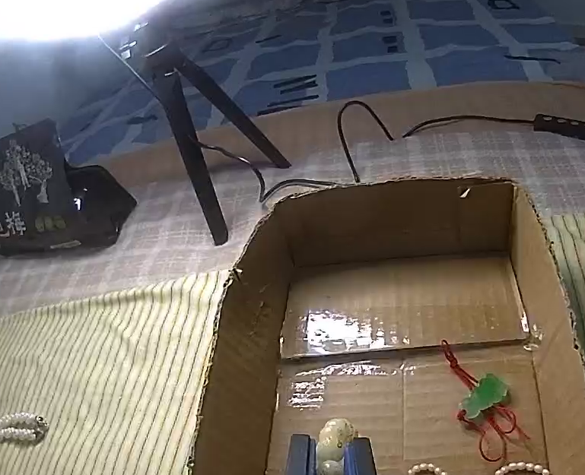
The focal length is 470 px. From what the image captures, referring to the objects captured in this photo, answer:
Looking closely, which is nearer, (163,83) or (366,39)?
(163,83)

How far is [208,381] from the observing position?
0.733 ft

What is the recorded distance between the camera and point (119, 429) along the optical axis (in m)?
0.295

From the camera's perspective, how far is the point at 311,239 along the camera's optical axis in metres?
0.327

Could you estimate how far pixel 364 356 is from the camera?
27.5 centimetres

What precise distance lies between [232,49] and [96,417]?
77.5 cm

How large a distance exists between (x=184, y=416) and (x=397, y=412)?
0.458 ft

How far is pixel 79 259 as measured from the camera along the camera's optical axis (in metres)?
0.470

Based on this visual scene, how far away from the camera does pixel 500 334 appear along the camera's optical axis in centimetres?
25.7

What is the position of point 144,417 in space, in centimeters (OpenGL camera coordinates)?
(-10.5, -12.1, -29.7)

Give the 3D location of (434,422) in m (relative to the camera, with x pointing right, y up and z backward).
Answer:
(0.078, -0.099, -0.232)

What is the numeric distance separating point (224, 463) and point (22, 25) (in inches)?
14.79

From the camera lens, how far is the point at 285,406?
0.267 metres

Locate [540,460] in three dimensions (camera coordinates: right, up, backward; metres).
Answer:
(0.128, -0.110, -0.196)

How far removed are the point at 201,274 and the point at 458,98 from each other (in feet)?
1.122

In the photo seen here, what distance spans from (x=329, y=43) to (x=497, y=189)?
603mm

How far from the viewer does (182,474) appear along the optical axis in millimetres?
252

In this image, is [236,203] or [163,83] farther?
[236,203]

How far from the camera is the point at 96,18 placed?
0.328 metres

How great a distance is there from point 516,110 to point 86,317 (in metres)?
0.475

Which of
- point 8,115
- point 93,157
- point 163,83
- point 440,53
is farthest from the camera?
point 8,115

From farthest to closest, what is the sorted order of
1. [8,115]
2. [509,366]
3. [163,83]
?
[8,115] → [163,83] → [509,366]

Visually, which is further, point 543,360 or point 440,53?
point 440,53
